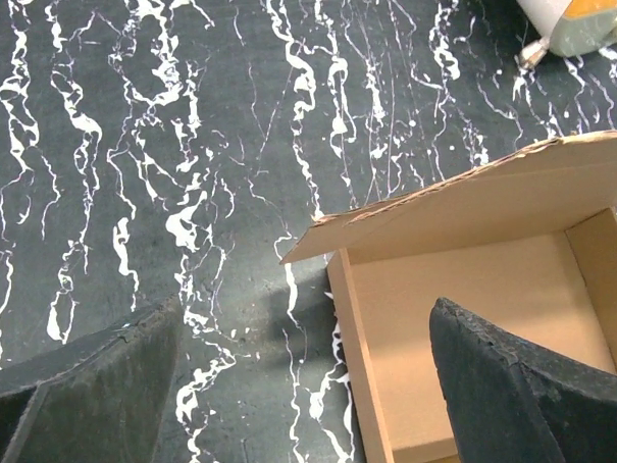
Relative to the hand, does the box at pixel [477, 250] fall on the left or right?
right

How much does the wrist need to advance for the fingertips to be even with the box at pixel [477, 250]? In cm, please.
19.2

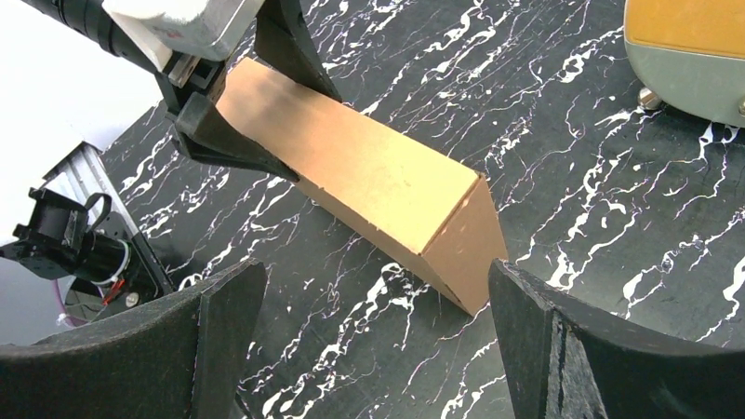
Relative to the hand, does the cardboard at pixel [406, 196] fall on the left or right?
right

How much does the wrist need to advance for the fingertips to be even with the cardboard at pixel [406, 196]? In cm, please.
8.7

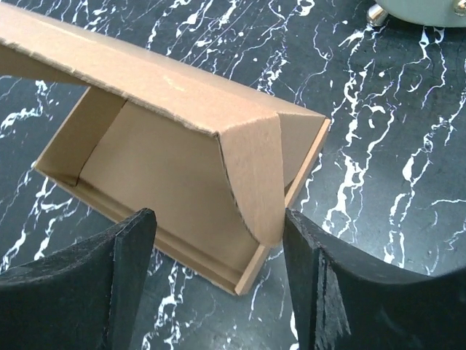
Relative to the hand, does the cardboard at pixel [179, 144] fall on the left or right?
left

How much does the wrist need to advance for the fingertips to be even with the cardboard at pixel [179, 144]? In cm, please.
19.7

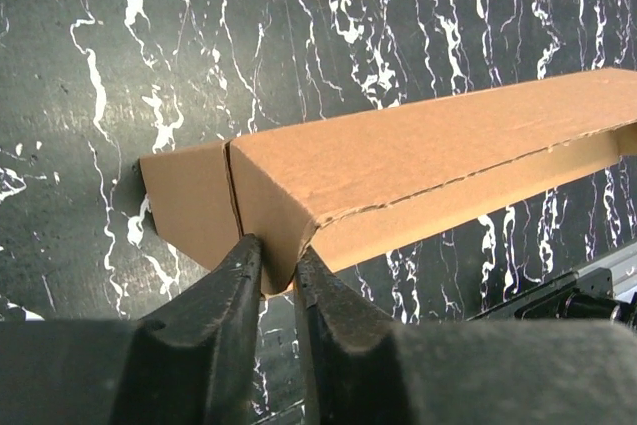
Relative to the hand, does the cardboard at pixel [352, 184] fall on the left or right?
right

